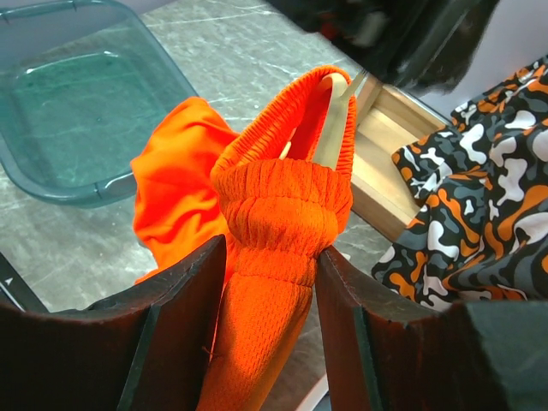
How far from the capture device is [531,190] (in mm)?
292

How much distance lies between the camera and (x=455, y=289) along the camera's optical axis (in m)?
0.35

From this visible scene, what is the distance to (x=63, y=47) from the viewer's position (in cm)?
58.9

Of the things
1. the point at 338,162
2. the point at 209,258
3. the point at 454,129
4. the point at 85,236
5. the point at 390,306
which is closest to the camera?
the point at 390,306

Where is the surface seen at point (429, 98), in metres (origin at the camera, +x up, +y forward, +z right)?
(0.226, 0.714, 0.318)

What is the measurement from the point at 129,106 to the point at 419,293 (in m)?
0.52

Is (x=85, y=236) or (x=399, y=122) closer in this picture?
(x=85, y=236)

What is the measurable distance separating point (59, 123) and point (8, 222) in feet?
0.56

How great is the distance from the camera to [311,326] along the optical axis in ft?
1.42

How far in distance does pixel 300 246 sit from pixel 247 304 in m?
0.03

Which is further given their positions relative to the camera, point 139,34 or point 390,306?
point 139,34

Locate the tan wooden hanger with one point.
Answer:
(332, 120)

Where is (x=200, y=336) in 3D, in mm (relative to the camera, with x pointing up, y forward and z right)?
(-42, 105, -25)

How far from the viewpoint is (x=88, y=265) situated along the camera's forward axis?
42.2cm

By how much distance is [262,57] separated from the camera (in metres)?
0.68

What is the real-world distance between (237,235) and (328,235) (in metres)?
0.04

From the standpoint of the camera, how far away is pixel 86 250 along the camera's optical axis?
431mm

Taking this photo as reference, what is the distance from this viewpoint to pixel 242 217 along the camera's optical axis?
0.13 m
